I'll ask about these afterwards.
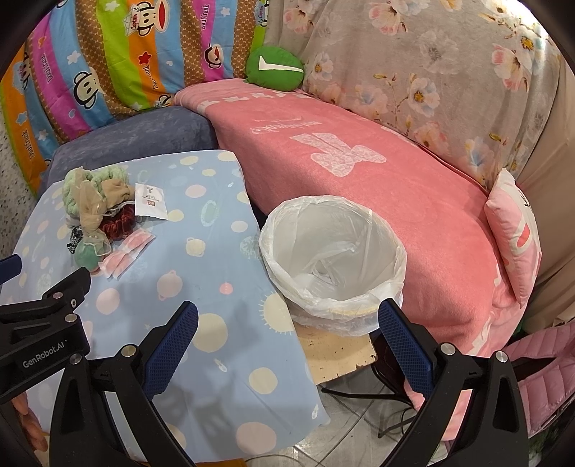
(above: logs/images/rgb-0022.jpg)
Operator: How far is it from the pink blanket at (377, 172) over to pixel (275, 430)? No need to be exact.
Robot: roughly 0.61 m
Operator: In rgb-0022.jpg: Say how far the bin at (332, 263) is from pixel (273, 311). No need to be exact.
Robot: roughly 0.28 m
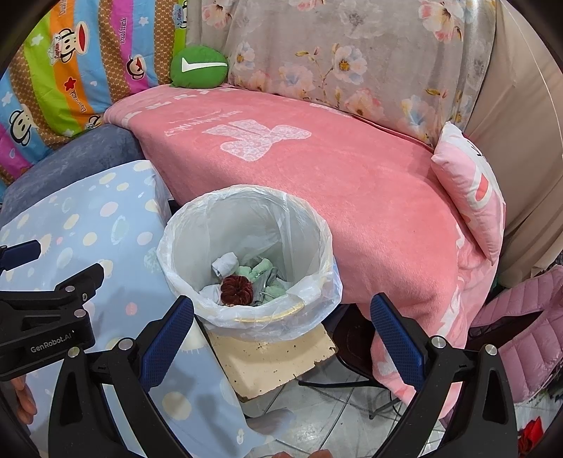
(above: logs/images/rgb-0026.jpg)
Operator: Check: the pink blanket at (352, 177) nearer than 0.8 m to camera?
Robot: yep
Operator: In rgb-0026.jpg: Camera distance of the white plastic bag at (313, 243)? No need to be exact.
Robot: roughly 0.36 m
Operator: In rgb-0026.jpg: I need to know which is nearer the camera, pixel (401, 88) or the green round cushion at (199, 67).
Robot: pixel (401, 88)
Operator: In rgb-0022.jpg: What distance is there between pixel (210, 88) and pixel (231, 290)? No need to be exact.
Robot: roughly 1.09 m
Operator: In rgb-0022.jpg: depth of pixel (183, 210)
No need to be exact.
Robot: roughly 0.39 m
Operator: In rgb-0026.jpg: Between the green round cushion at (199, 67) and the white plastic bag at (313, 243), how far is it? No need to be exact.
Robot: roughly 1.23 m
